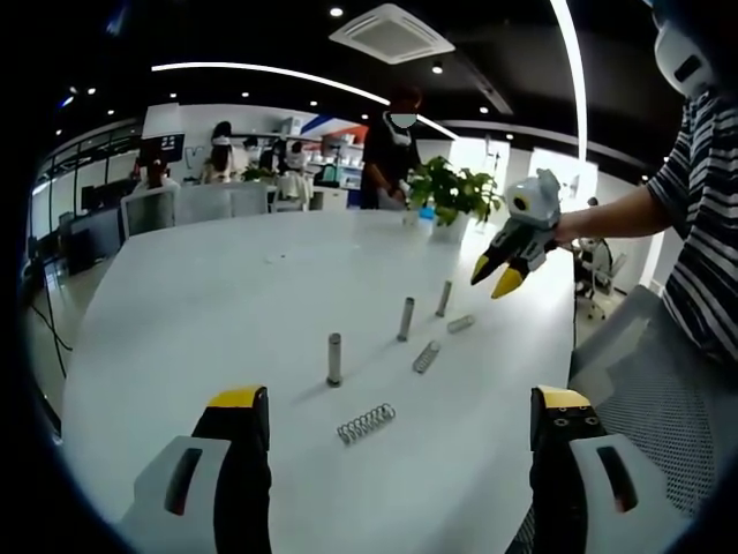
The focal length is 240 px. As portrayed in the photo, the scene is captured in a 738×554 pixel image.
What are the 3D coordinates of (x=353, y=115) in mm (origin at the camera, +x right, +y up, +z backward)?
(-788, 3550, -4210)

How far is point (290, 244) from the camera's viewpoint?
2.027 feet

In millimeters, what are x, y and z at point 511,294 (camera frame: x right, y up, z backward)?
(282, -24, -522)

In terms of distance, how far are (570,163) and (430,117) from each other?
2.879m

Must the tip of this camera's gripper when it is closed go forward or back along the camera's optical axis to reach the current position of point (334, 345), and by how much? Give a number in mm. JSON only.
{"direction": "forward", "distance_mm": 87}

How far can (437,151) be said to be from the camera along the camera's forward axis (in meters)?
4.826

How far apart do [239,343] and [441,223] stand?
2.547 feet

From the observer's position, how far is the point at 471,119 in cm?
361.3

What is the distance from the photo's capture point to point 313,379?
0.739ft

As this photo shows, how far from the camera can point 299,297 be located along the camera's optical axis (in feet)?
1.221

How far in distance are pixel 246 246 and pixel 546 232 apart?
0.662 metres

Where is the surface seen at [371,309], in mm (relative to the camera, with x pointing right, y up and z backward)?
(-29, -39, -372)

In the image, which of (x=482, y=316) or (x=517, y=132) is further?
(x=517, y=132)

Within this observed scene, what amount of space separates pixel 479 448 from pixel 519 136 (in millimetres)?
5139

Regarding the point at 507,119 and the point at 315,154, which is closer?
the point at 507,119

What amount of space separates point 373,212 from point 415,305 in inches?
42.23

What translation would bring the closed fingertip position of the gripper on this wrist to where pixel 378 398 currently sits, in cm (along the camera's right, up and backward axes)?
(-1.5, -5.2, -10.2)

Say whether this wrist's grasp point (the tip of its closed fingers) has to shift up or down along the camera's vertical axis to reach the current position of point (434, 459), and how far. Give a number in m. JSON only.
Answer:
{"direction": "down", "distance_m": 0.086}

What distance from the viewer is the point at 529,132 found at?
314.2cm

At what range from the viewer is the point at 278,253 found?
1.777 ft

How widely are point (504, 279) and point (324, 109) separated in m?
5.328

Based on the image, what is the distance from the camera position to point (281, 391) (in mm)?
201

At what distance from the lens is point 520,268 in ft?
0.959

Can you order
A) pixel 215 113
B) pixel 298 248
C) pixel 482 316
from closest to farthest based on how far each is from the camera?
pixel 482 316 < pixel 298 248 < pixel 215 113

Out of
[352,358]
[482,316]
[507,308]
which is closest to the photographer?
[352,358]

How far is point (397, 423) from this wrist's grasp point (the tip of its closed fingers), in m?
0.103
